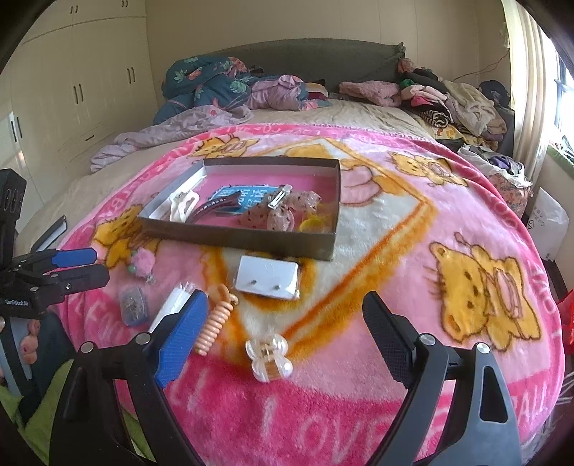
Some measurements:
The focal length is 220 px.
Query: Camera distance of pixel column 113, row 113? In cm, please.
Result: 161.7
Query: Is it pixel column 267, row 121 or pixel column 327, row 285 that's farther from the camera?
Result: pixel column 267, row 121
Query: which is deeper pixel column 327, row 245 or pixel column 465, row 161
Result: pixel column 465, row 161
Query: Between pixel column 327, row 285 and pixel column 113, row 113, what's the distance? In cm, please.
Result: 279.4
Query: how far pixel column 217, row 248 from pixel column 141, row 280
In cm, please.
Result: 12.2
Query: Can you tell if pixel column 141, row 280 is more than 13cm away from the camera?
Result: yes
Query: Please tell me the depth of pixel column 217, row 248 as seen from the camera. In cm, please.
Result: 28.6
Query: How far does pixel column 267, row 121 sit from pixel column 327, row 245? In cm, please.
Result: 91.2
